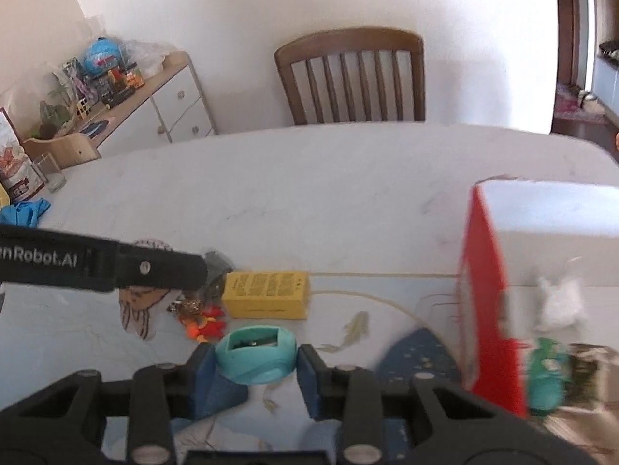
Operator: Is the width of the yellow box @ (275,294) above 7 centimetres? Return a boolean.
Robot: false
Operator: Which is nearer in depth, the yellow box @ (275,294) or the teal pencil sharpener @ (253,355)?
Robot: teal pencil sharpener
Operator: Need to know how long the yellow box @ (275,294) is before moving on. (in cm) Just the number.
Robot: 7.5
